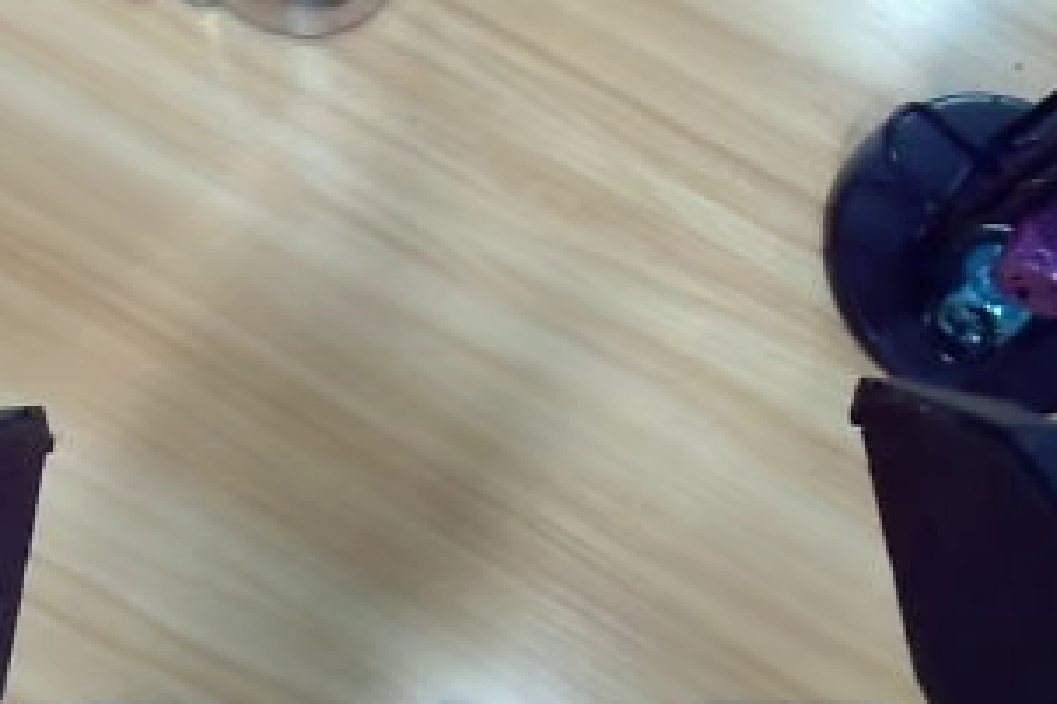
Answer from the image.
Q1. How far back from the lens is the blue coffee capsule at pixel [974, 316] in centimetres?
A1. Estimated at 30.7 cm.

